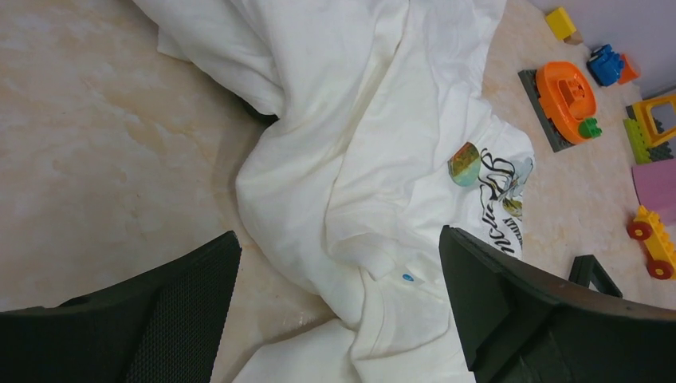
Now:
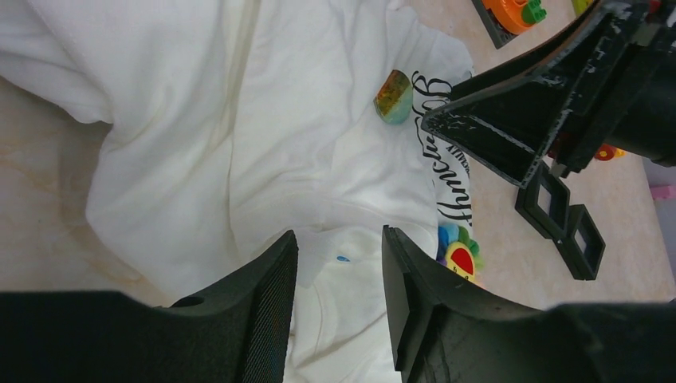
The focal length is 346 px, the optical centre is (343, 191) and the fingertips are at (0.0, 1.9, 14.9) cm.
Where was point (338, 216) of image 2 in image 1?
[408, 241]
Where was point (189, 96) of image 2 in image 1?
[332, 113]
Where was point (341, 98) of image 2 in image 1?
[428, 148]
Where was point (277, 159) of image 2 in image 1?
[374, 181]
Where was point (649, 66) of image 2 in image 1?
out of view
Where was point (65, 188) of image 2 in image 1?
[219, 164]
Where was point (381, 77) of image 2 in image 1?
[458, 144]
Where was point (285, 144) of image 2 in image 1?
[381, 171]
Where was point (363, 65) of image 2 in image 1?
[447, 130]
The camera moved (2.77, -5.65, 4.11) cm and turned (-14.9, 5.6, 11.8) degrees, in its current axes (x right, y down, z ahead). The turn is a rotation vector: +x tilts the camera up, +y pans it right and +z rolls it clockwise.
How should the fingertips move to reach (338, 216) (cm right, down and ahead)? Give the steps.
In image 1: (408, 241)
Lens distortion: small
Without the rotation = (408, 241) rotated by (14.9, -5.6, -11.8) degrees = (373, 140)
Disparity in y = 140 - 216 = -76 px
Pixels from centre = 140 - 191 = -51 px
Depth = (focal length · move down - pixels from centre · move ahead) / disparity = (346 · (-5.65) - (-51) · 4.11) / (-76) = (-1954.9 - (-209.61)) / (-76) = -1745.29 / (-76) = 23.0 cm
Right of the camera = (x - centre x) · depth / focal length = (338 - 343) · 23.0 / 346 = -0.3 cm
Down from the camera = (y - centre y) · depth / focal length = (216 - 191) · 23.0 / 346 = 1.7 cm
From the fingertips = (right, down, depth) - fingertips = (-0.3, 1.7, 23.0) - (0.0, 1.9, 14.9) = (-0.3, -0.2, 8.1) cm
Would the fingertips close on that exact spot? no
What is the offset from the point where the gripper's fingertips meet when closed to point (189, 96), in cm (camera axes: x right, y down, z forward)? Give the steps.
In image 1: (332, 113)
Lens distortion: small
Without the rotation = (332, 113) rotated by (14.9, -5.6, -11.8) degrees = (268, 17)
Disparity in x = 268 - 189 = 79 px
Pixels from centre = 268 - 343 = -75 px
Depth = (focal length · move right - pixels from centre · move ahead) / disparity = (346 · 2.77 - (-75) · 4.11) / 79 = (958.42 - (-308.25)) / 79 = 1266.67 / 79 = 16.0 cm
Right of the camera = (x - centre x) · depth / focal length = (189 - 343) · 16.0 / 346 = -7.1 cm
Down from the camera = (y - centre y) · depth / focal length = (96 - 191) · 16.0 / 346 = -4.4 cm
From the fingertips = (right, down, depth) - fingertips = (-7.1, -4.4, 16.0) - (0.0, 1.9, 14.9) = (-7.1, -6.3, 1.1) cm
Would the fingertips close on that exact spot? no
